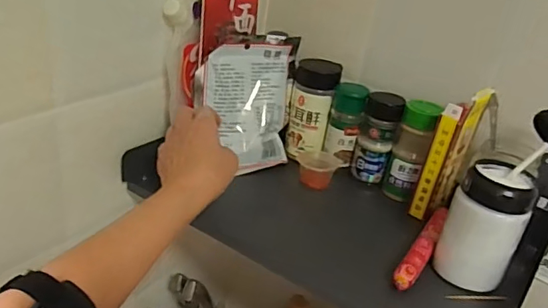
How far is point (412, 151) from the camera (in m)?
0.55
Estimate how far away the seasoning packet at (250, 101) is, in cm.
59.7
